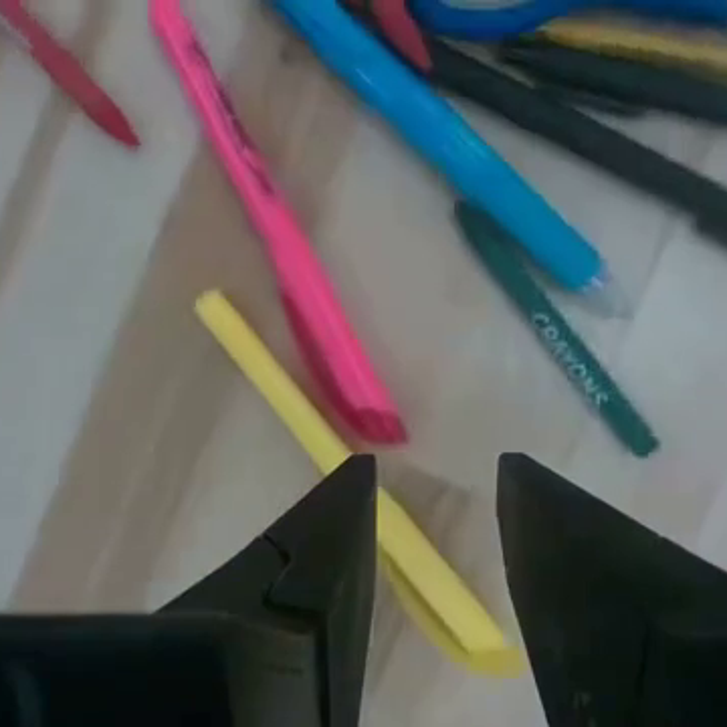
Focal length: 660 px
Prompt: Which side of the pink pen seen at 273,239, right or left, should a spoon go if it must sit between the pink pen seen at 273,239 and the yellow pen seen at 417,558 in the picture? Format: JSON
Response: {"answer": "right"}

Prompt: With the camera looking straight north, which compass direction, west or east, leads from the yellow pen seen at 417,558 toward the pink pen seen at 273,239? Format: JSON
Response: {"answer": "west"}

Prompt: Tearing strips off a print of this image starting at its top, which of the yellow pen seen at 417,558 or the pink pen seen at 273,239 is torn away first? Format: JSON
Response: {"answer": "the pink pen"}

